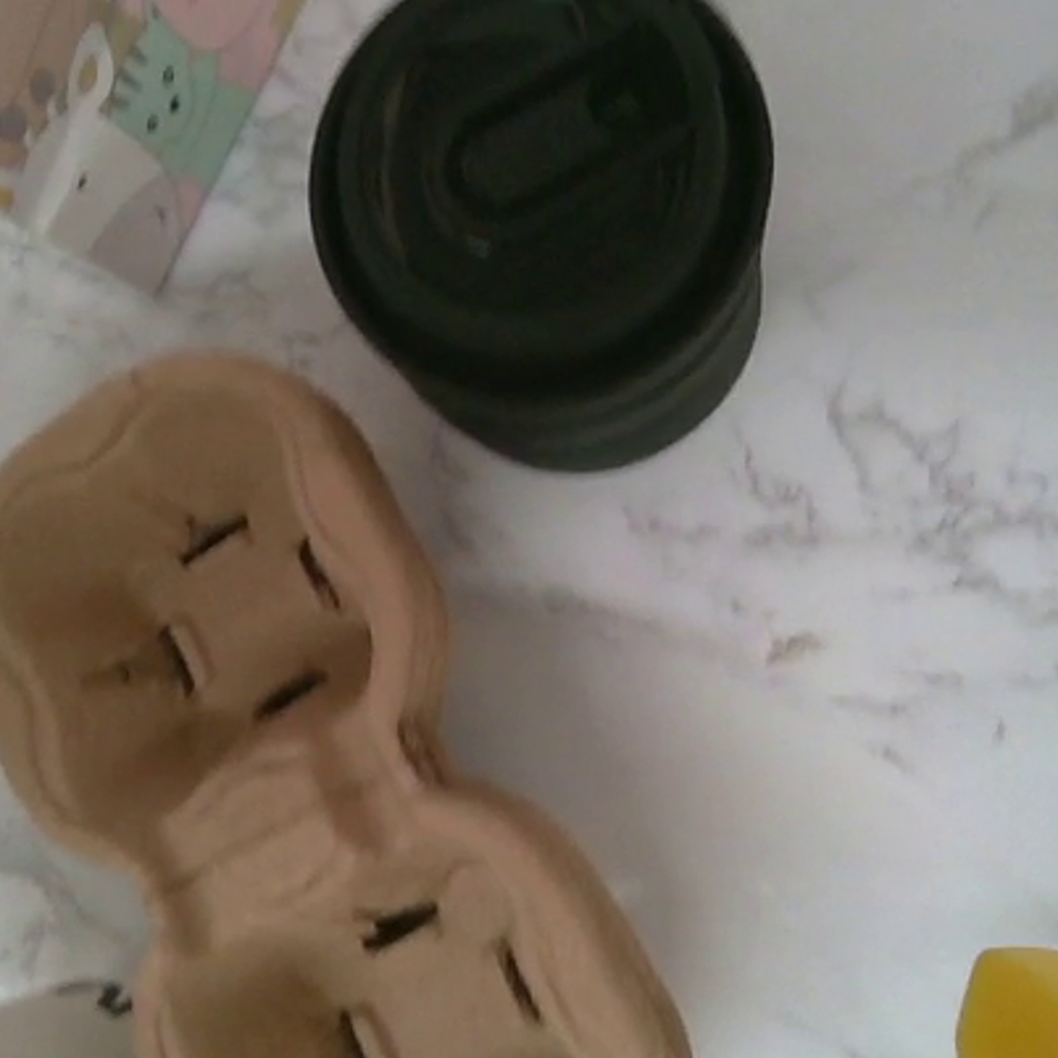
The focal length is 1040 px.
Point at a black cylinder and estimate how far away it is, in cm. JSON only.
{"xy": [540, 196], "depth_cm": 18.6}
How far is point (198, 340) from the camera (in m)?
0.306
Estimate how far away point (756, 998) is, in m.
0.248
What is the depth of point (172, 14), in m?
0.261
